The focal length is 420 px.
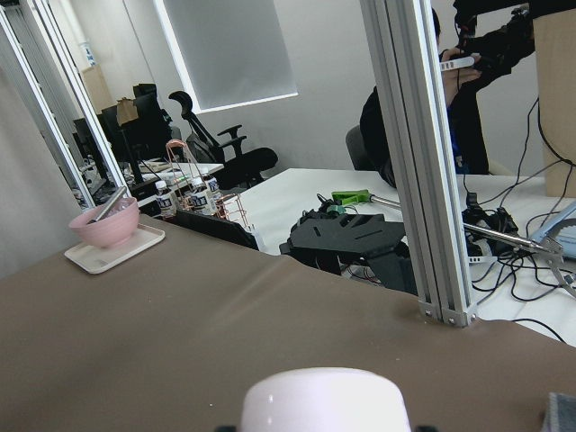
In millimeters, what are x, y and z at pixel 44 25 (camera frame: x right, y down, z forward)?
(-722, -558, 1223)

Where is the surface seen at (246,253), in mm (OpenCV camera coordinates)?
(-94, 85, 913)

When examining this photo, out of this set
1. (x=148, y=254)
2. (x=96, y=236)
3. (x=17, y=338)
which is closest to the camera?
(x=17, y=338)

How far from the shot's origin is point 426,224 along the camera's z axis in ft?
1.609

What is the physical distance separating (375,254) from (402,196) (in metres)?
0.244

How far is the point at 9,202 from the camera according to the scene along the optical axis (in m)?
1.739

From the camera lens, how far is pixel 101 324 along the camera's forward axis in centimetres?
80.0

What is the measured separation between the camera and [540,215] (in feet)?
2.985

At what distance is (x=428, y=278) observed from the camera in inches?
20.58

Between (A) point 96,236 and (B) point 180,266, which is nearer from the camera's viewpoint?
(B) point 180,266

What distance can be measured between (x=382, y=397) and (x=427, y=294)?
0.438m

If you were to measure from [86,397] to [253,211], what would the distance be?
93.2cm

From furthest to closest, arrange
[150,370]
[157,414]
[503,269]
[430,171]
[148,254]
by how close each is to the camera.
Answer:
[148,254] → [503,269] → [150,370] → [157,414] → [430,171]

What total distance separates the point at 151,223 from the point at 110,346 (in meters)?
0.630

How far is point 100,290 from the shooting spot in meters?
0.951

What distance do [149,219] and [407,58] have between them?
110.2 centimetres

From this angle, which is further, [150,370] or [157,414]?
[150,370]

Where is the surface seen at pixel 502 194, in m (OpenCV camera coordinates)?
(0.532, -0.049, 1.036)

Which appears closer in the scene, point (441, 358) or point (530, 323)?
point (441, 358)

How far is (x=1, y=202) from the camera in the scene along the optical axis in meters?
1.722

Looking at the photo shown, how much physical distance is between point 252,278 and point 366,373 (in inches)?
26.57

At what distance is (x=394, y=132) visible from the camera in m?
0.468

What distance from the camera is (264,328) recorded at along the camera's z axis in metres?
0.643
